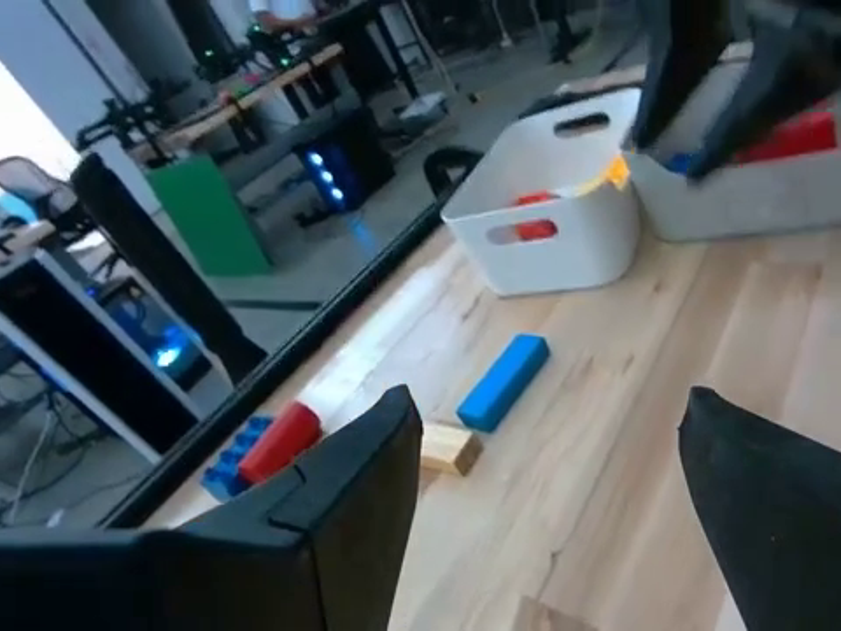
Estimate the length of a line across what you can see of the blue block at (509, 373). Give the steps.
Actual span ≈ 7.7 cm
Edge pixels: (469, 427), (537, 337)
Apparent span = √((537 - 469)² + (427 - 337)²) = 113 px
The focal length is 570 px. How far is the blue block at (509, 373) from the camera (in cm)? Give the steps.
Distance from the camera = focal length × actual span / apparent span = 570 × 7.7 / 113 = 38.8 cm
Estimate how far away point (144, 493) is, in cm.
43.4
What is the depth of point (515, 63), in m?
5.12
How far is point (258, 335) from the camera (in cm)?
292.8
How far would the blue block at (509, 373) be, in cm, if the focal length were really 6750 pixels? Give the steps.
Distance from the camera = focal length × actual span / apparent span = 6750 × 7.7 / 113 = 460.0 cm
